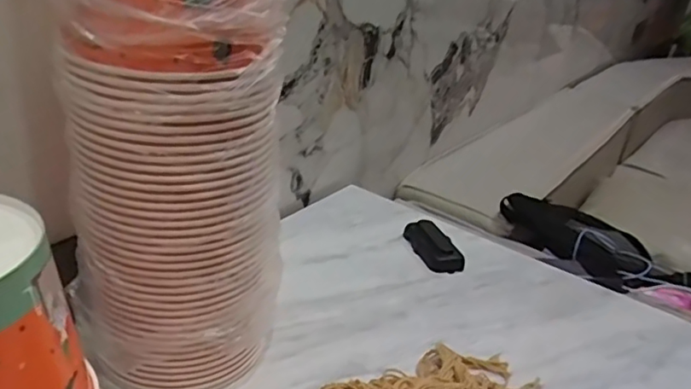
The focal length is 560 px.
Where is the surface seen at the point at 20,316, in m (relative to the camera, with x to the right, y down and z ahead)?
(-0.175, 0.065, 0.303)

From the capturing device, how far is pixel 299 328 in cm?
61.7

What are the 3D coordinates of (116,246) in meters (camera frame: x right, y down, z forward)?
(-0.184, 0.042, 0.454)

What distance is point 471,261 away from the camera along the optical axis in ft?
2.484

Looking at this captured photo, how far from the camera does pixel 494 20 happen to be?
129.0 centimetres

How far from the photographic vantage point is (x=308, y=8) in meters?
0.741

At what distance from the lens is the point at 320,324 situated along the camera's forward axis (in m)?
0.627

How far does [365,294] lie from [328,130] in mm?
288

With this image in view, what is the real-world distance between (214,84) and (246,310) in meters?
0.209

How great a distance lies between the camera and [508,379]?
0.576 meters

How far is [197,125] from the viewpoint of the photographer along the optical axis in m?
0.409

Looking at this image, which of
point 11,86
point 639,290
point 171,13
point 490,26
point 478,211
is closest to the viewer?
point 171,13

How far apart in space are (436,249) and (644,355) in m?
0.272

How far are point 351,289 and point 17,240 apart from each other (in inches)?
16.99

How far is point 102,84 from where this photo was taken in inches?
15.35

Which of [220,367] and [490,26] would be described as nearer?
[220,367]

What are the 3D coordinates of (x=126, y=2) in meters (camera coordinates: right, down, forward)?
(-0.140, -0.124, 0.362)

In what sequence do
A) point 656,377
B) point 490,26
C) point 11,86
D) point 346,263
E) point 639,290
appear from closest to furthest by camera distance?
point 11,86
point 656,377
point 346,263
point 639,290
point 490,26

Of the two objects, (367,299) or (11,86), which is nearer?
(11,86)

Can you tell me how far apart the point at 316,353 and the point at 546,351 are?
0.260 metres

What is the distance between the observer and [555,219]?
1.003 meters

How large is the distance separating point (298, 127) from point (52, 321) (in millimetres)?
524

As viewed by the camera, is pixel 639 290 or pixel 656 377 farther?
pixel 639 290
